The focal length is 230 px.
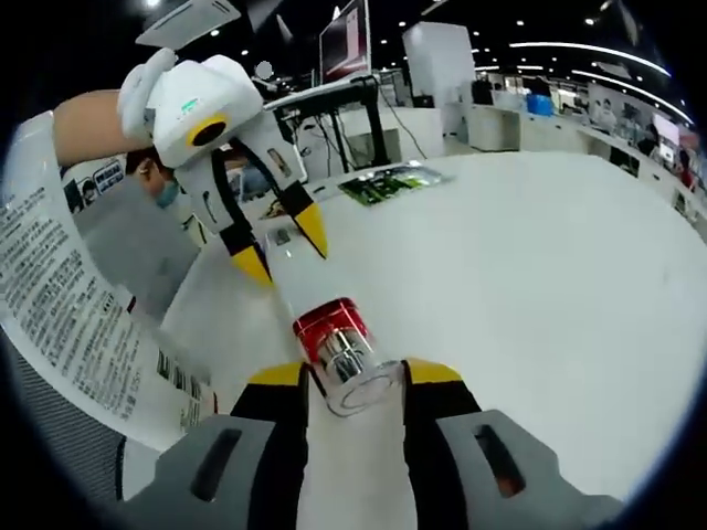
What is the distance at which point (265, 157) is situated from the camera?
6.09 inches

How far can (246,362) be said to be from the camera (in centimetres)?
13.7

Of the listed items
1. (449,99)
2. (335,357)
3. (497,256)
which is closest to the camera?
(335,357)

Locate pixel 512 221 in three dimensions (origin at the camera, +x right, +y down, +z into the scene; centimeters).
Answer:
(16.9, -4.2, 21.0)

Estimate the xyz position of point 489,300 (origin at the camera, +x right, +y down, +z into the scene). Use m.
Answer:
(0.094, 0.028, 0.143)

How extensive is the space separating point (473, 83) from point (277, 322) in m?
3.837

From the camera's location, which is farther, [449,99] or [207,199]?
[449,99]

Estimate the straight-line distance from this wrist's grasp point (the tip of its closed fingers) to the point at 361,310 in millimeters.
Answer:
39

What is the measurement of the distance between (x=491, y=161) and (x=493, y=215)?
9.21 inches

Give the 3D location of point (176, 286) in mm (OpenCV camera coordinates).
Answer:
(-234, 34, 238)

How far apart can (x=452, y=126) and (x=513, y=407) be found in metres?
4.414

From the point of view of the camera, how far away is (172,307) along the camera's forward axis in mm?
200

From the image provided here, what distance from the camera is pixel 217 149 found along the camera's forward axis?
0.141 metres

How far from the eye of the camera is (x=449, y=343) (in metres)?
0.126

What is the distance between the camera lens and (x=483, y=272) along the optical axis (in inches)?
6.47

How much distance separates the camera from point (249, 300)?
18.8 centimetres

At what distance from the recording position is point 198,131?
0.089m

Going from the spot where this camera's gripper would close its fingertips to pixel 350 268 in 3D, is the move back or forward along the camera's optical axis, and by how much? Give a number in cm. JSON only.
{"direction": "forward", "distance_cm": 7.0}

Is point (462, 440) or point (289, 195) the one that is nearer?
point (462, 440)

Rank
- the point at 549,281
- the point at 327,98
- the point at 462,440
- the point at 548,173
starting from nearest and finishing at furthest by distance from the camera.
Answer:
the point at 462,440, the point at 549,281, the point at 548,173, the point at 327,98

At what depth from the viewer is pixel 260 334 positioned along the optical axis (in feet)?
0.514

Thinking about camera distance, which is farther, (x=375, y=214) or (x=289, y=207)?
(x=375, y=214)

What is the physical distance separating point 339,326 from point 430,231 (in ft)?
0.489

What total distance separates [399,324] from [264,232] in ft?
0.725

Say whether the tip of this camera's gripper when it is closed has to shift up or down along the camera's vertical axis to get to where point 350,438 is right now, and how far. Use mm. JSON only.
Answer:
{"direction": "down", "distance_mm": 34}

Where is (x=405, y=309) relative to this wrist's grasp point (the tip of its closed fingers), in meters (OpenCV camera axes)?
(0.023, -0.022, 0.025)

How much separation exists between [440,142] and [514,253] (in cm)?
193.4
